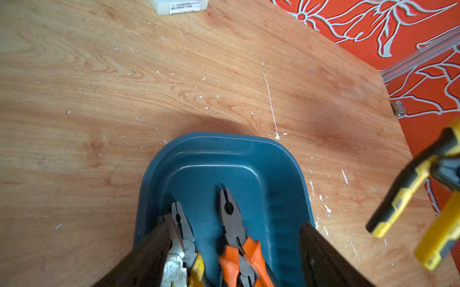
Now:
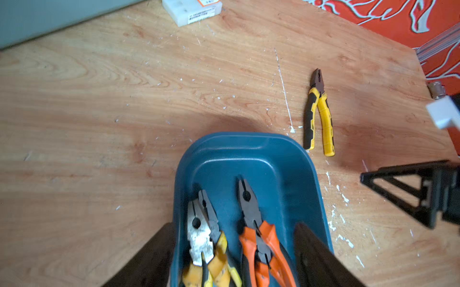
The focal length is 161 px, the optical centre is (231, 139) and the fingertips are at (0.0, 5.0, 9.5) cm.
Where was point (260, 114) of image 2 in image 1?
[244, 118]
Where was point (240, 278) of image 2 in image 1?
out of view
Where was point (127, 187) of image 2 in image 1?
[74, 198]
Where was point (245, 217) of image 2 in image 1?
[227, 233]
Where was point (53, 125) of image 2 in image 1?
out of view
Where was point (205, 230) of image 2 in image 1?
[177, 253]
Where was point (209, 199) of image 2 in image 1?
[184, 212]
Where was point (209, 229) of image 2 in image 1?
[182, 251]
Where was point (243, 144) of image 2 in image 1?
[226, 149]
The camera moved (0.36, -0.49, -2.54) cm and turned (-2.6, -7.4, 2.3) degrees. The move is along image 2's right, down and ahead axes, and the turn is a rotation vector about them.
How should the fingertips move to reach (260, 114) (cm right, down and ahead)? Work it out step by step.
Match in image 1: (244, 118)
Lens distortion: small
Without the rotation = (244, 118) rotated by (2.6, 7.4, -2.3) degrees = (264, 109)
Shift in y = 109 - 114 = -5 px, too small to triangulate
Depth ≈ 28.0 cm
Right of the camera ≈ 4.9 cm
Down from the camera ≈ -4.1 cm
Offset = (right, down, depth) - fingertips = (4.9, -4.1, 28.0) - (0.0, 5.0, 9.5) = (4.9, -9.1, 18.5) cm
Between the fingers? no
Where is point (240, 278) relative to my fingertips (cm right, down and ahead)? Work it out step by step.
Match in image 1: out of view, so can't triangulate
Depth ≈ 18.2 cm
Right of the camera ≈ 1.0 cm
Down from the camera ≈ 14.7 cm
Offset = (right, down, depth) - fingertips = (1.0, 14.7, 18.2) - (0.0, 5.0, 9.5) = (1.0, 9.7, 8.7) cm
Between the fingers? no
